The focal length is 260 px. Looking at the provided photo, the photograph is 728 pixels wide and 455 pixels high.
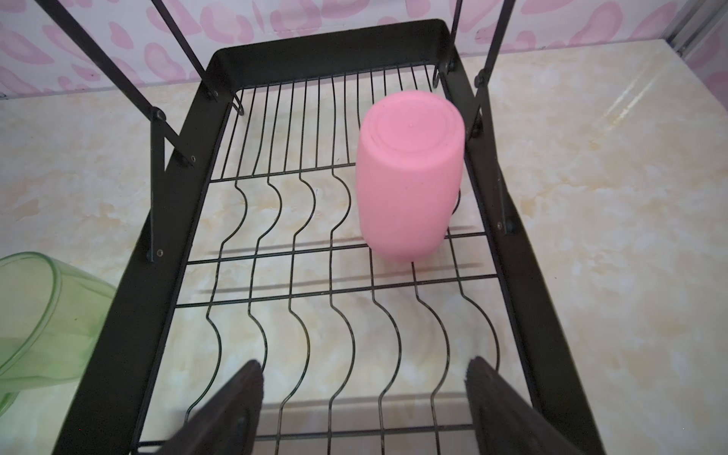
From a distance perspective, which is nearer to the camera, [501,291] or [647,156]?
[501,291]

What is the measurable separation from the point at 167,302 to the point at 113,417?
75mm

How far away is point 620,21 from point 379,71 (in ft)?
1.16

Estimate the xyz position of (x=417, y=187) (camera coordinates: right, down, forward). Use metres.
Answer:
(0.031, -0.022, 0.141)

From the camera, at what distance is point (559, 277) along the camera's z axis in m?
0.22

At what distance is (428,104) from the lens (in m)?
0.15

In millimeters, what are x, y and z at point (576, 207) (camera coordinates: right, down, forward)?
(212, -20, 251)

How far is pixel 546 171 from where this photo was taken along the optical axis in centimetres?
27.3

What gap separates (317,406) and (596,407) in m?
0.20

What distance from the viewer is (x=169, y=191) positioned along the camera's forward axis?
225 millimetres

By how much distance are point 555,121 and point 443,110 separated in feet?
0.81

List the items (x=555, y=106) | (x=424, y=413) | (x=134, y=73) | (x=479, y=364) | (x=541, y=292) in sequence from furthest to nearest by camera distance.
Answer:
(x=134, y=73) → (x=555, y=106) → (x=424, y=413) → (x=541, y=292) → (x=479, y=364)

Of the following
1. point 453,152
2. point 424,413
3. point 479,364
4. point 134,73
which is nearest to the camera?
point 479,364

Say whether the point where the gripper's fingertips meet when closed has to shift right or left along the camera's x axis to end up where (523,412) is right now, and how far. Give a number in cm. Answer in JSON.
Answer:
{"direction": "right", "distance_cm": 4.4}

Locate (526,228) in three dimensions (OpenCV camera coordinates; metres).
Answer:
(0.160, 0.000, 0.247)

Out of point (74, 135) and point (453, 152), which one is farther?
point (74, 135)

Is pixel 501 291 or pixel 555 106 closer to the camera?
pixel 501 291

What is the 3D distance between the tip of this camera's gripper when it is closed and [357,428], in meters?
0.12

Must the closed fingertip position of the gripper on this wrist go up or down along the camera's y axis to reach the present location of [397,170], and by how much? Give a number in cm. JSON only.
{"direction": "up", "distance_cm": 8.0}

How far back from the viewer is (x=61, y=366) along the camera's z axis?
172mm

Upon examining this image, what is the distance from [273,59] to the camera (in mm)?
323

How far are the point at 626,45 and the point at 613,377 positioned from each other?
1.349ft

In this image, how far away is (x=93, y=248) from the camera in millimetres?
288

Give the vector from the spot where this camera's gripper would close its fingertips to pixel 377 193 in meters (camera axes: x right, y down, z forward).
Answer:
(0.010, -0.071, 0.061)

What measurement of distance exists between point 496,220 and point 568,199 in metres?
0.12

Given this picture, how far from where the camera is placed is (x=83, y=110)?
41.0 cm

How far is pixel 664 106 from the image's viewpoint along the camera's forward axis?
0.30 m
